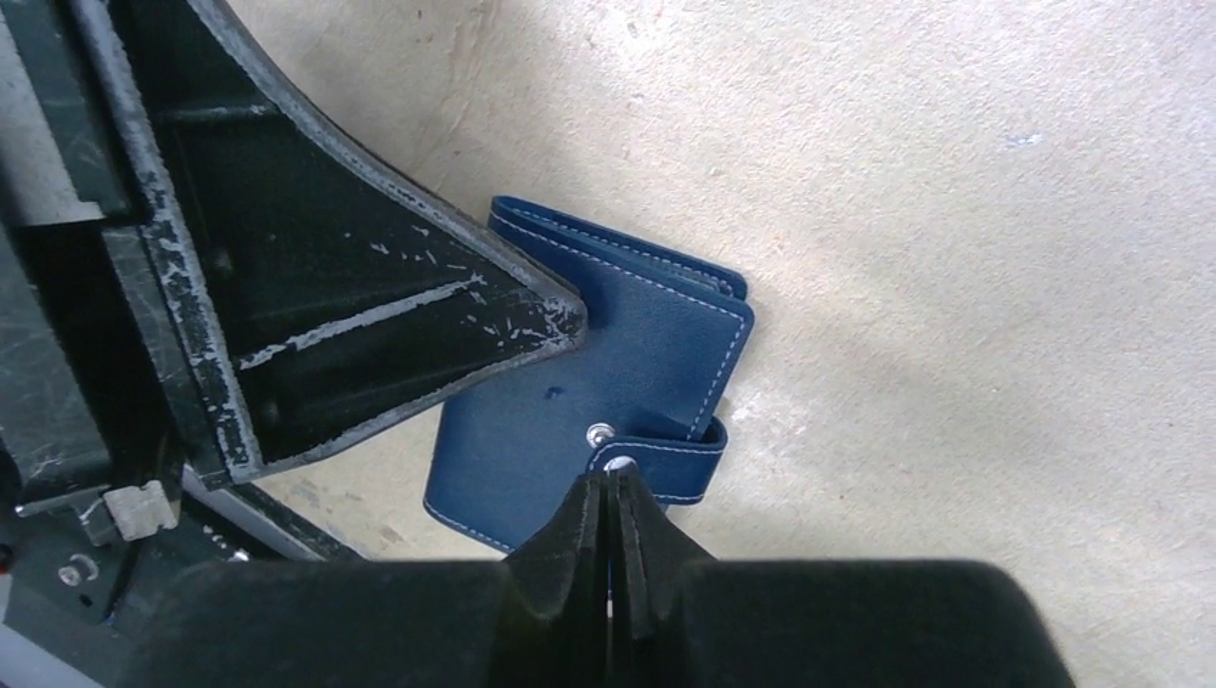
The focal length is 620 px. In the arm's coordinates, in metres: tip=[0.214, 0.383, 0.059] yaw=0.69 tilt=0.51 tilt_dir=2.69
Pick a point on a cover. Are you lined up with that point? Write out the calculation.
Cover: at (600, 430)
Where the gripper would land: (634, 447)
Error right in the image ≈ -0.011 m
Error up in the image ≈ 0.003 m
Image right, in the arm's axes = (cos(yaw), sin(yaw)) = (cos(0.69), sin(0.69)) = (0.771, 0.637)
Image up, in the arm's axes = (-sin(yaw), cos(yaw)) = (-0.637, 0.771)
Move = error right × image right + error up × image up = -0.011 × (0.771, 0.637) + 0.003 × (-0.637, 0.771) = (-0.010, -0.005) m
New position = tip + move = (0.214, 0.383) + (-0.010, -0.005) = (0.204, 0.378) m
Distance to move = √((-0.010)² + (-0.005)²) = 0.011 m
Lined up (within 0.02 m)? 0.011 < 0.02, so yes
